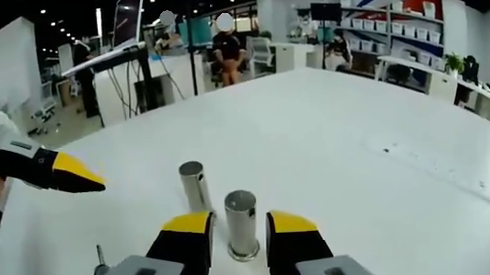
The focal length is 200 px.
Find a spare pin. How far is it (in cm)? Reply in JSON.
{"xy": [193, 182], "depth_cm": 14.1}
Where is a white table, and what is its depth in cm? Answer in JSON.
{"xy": [365, 177], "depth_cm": 19.1}
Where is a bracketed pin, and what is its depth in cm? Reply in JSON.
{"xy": [241, 214], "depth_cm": 10.5}
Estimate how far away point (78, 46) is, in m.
2.532
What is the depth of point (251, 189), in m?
0.205
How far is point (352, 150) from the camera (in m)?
0.247
